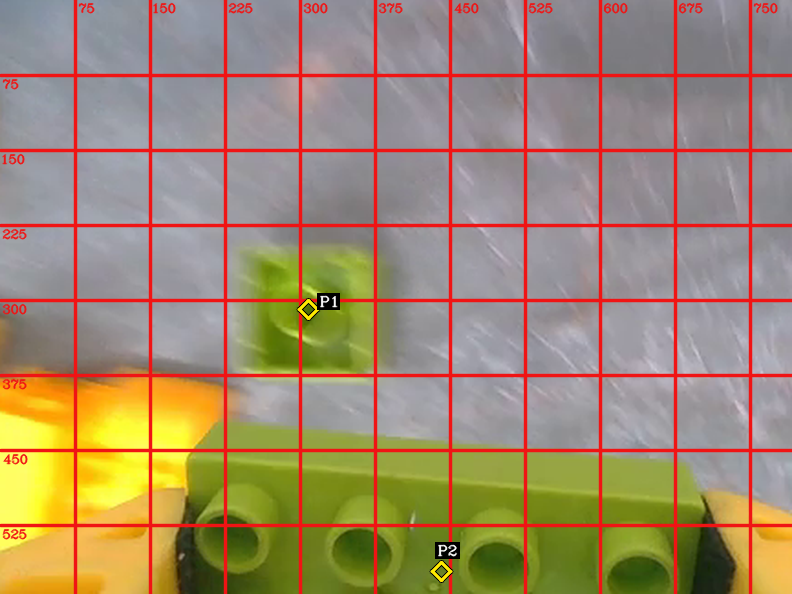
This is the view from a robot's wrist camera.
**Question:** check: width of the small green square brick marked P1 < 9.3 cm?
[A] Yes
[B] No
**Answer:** A

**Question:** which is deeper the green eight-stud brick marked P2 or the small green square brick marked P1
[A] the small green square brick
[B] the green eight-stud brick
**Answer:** A

